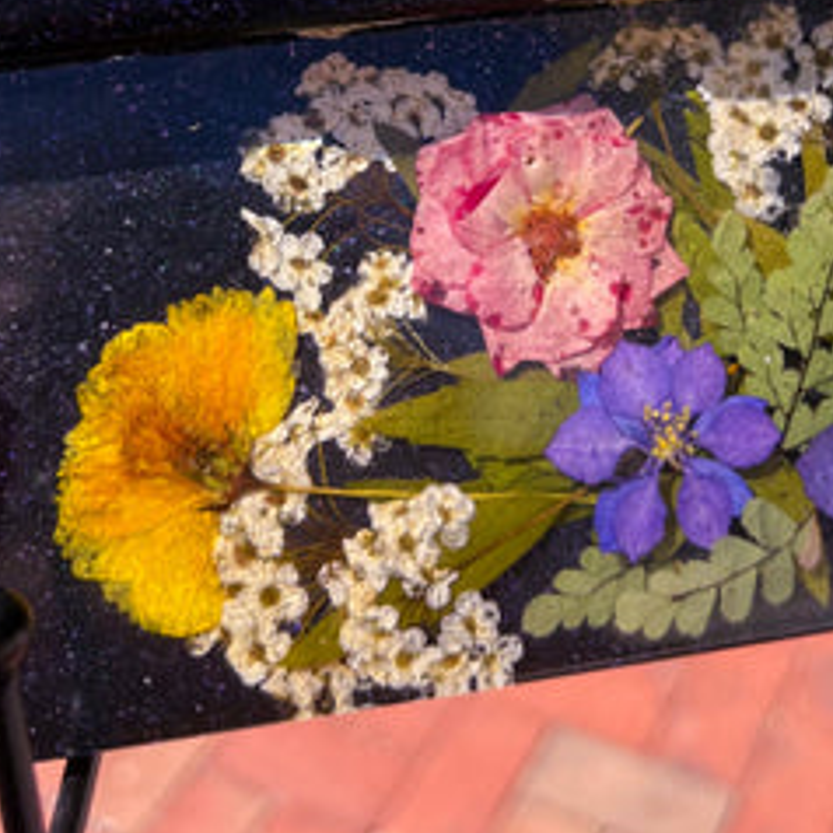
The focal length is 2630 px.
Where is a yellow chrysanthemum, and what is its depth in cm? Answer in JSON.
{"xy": [173, 453], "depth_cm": 30.0}
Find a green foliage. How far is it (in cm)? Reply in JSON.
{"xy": [817, 274], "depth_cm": 31.2}
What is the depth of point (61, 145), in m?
0.297
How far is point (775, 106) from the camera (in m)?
0.313
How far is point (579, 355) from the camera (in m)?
0.308
